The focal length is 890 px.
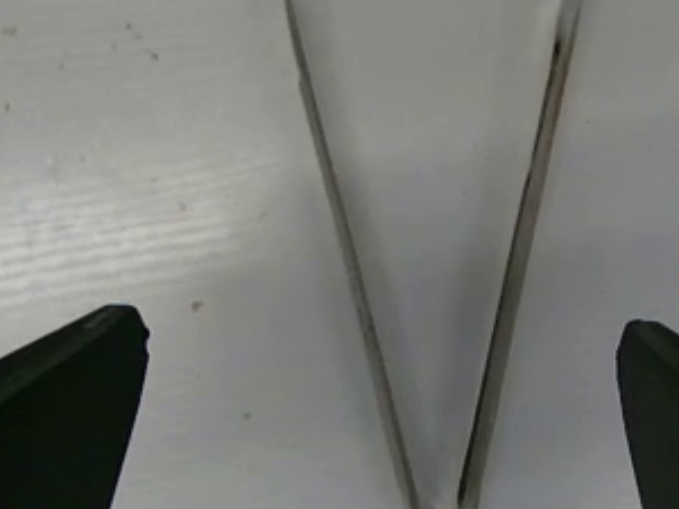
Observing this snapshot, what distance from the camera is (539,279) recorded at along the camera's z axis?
349 millimetres

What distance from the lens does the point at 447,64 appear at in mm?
345

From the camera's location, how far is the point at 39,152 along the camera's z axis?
1.102ft

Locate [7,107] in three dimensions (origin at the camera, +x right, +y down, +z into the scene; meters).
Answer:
(-0.121, -0.054, 0.335)

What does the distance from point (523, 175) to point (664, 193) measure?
5.9 centimetres

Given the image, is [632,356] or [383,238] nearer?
[632,356]

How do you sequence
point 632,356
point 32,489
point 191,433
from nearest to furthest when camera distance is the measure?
point 32,489
point 632,356
point 191,433

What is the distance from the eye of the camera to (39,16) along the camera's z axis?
33.5 cm

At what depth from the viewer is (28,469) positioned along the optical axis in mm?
113

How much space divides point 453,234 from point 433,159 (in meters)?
0.03

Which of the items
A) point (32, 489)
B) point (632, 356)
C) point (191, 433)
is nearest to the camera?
point (32, 489)

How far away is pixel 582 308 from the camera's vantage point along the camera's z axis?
351 millimetres

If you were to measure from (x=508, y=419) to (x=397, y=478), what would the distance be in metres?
0.05

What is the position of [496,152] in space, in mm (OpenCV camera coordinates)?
(62, -40, 347)

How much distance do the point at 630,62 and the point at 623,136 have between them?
1.20 inches

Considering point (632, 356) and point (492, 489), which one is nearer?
point (632, 356)

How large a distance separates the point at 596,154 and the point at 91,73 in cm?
19.7

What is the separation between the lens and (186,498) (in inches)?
13.50

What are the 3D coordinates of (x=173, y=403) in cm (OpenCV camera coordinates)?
(-6.2, 5.6, 34.2)

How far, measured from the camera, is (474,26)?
1.131 ft

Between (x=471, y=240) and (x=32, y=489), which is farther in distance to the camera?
(x=471, y=240)

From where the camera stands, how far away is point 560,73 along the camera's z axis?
1.140 feet

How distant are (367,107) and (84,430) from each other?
9.14 inches
